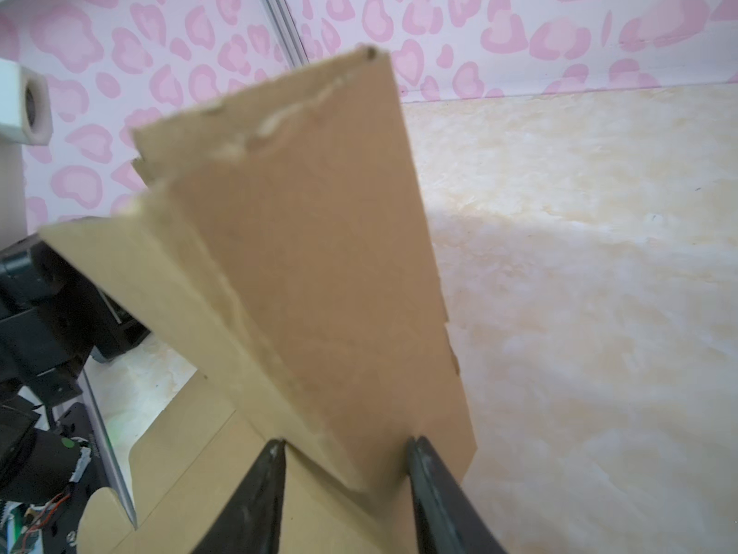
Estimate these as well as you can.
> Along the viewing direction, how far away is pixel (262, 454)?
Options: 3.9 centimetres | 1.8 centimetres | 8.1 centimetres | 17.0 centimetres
8.1 centimetres
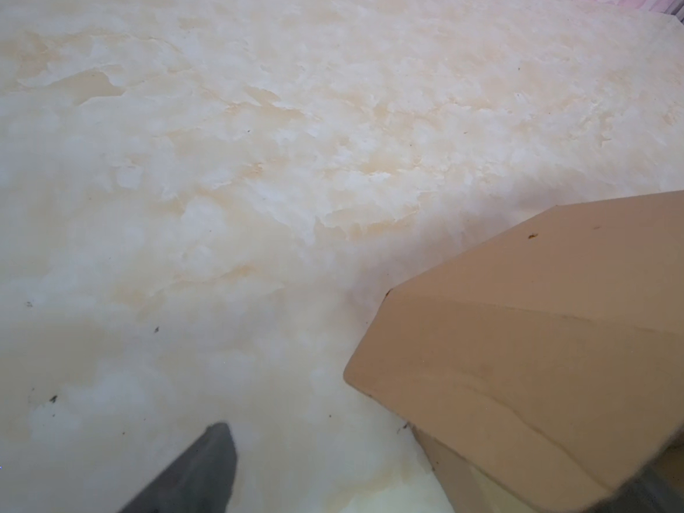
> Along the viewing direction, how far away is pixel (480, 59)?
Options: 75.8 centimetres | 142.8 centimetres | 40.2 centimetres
40.2 centimetres
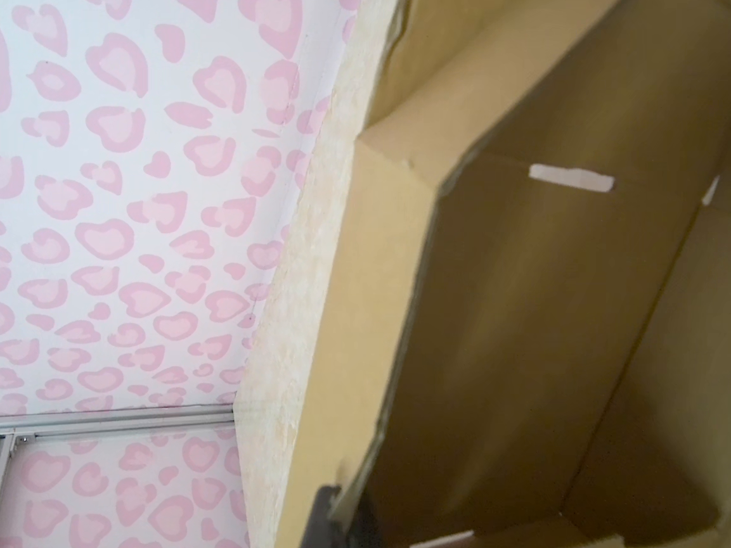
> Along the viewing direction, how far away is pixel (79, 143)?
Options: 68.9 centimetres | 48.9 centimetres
48.9 centimetres
